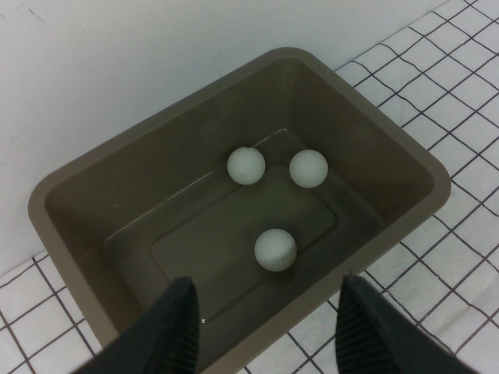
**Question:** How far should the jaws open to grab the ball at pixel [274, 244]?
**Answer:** 3.9 centimeters

